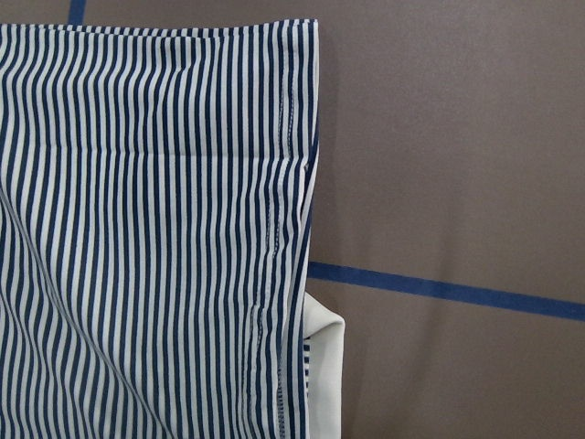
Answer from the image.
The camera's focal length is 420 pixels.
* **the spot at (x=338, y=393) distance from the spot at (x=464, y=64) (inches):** 8.1
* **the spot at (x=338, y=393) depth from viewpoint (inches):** 9.3
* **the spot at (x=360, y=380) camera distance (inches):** 9.6
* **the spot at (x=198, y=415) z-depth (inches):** 9.6
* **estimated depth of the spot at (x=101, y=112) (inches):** 10.1
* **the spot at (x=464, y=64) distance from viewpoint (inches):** 9.9
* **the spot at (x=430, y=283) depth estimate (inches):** 9.7
